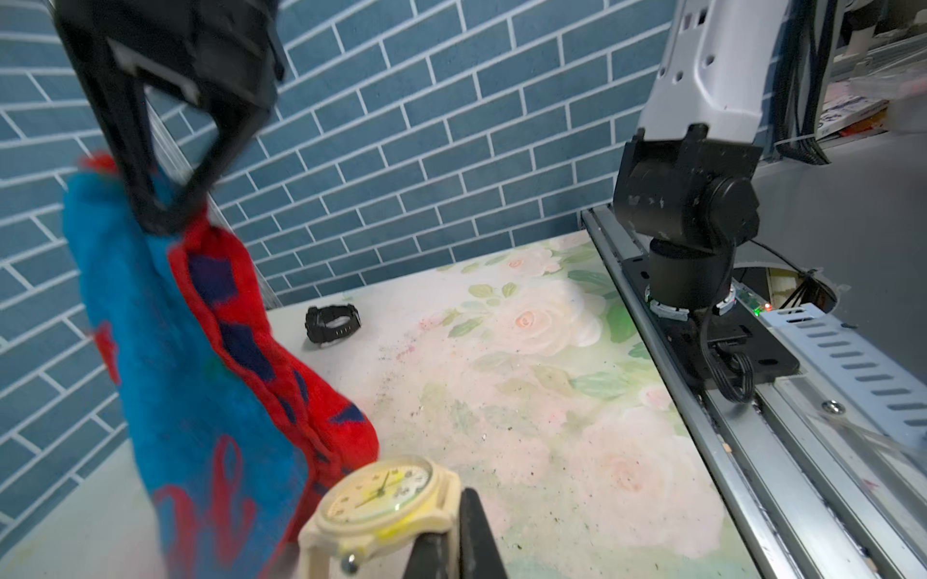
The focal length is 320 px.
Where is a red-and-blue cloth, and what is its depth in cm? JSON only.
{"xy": [246, 435], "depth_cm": 17.7}
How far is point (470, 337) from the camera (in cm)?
39.5
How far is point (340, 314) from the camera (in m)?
0.522
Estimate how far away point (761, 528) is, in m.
0.178
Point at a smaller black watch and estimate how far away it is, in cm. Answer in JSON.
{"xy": [320, 316], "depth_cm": 52.1}
